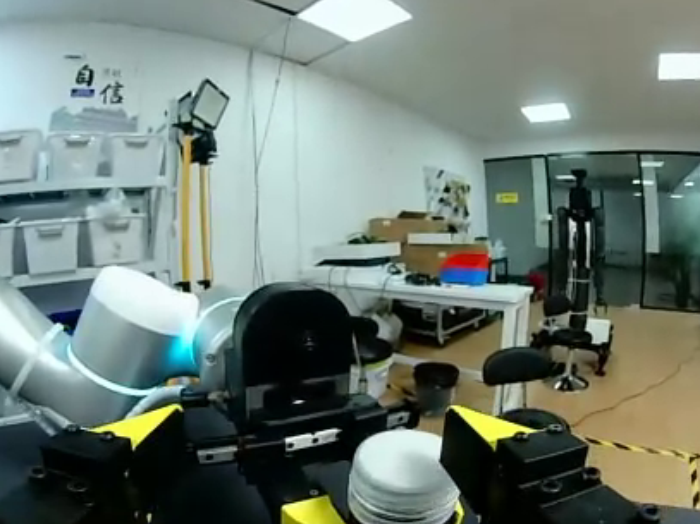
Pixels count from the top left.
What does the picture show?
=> It shows a robot workspace in a white-walled room, with a gripper around a white round object in front and furniture and glass panels behind.
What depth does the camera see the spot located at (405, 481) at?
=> around 0.10 metres
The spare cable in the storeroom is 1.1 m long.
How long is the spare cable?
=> The spare cable is 1.1 m long.
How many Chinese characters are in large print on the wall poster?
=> Two.
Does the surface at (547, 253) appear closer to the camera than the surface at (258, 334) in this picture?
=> nope
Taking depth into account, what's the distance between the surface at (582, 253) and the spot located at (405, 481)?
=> around 2.87 metres
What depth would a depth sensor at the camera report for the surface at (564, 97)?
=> around 3.05 metres
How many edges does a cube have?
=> A cube has 12 edges.
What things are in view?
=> There's a silver robot arm, a black and yellow gripper, a round white object, shelves of bins, a table with boxes, stools, a black bucket and a work light.
